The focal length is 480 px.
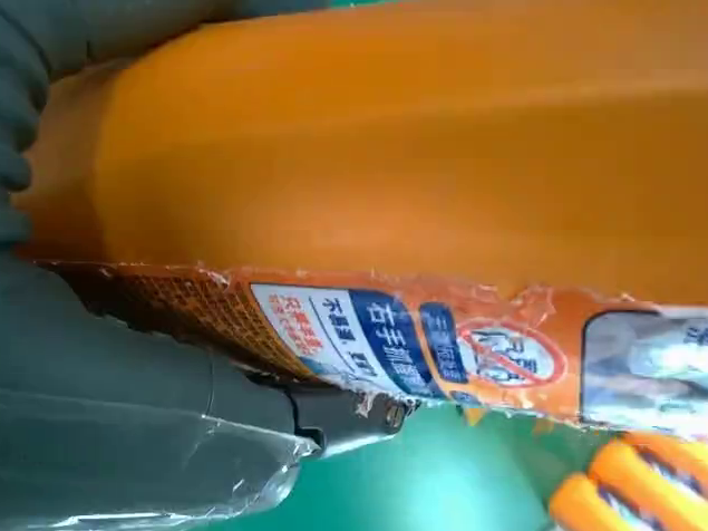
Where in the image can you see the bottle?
(466, 165)

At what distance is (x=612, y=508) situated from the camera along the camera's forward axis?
1.960 feet

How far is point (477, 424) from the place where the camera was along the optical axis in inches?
19.98

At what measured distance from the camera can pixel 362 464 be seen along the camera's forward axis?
435mm

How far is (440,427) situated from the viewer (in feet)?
1.563
